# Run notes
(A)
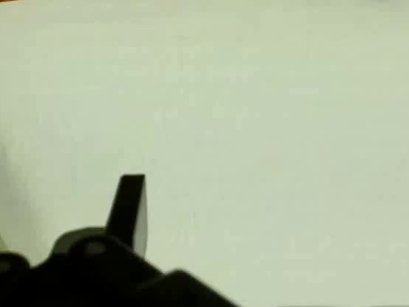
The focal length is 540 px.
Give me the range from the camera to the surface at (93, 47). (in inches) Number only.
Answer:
21.7
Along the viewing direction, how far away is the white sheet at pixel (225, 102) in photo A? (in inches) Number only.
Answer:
22.1
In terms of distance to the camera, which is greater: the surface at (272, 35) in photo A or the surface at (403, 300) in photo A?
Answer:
surface at (403, 300) in photo A
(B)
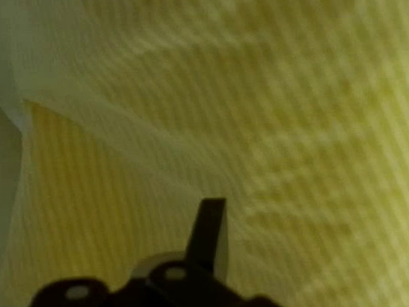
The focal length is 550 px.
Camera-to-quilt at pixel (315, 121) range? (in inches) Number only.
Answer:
9.6
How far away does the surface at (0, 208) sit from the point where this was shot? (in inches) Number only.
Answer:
45.4
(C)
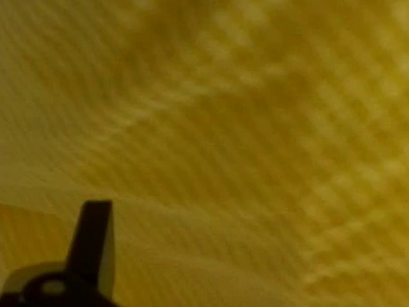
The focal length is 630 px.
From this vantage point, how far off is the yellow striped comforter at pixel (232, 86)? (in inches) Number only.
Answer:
8.1
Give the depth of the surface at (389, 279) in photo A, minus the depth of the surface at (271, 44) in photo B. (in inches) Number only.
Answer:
16.8
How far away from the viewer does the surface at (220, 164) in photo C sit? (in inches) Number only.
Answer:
9.1
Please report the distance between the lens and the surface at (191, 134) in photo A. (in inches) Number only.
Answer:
23.2
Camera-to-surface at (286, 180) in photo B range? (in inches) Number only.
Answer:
10.5
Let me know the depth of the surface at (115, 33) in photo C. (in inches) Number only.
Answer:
8.0
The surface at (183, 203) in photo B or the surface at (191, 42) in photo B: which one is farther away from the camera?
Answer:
surface at (183, 203) in photo B
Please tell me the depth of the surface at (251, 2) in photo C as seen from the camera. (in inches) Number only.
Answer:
7.3
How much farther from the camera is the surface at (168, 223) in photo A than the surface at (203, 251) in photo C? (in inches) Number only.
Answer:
15.1
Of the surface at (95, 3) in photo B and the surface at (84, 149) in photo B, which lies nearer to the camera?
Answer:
surface at (95, 3) in photo B
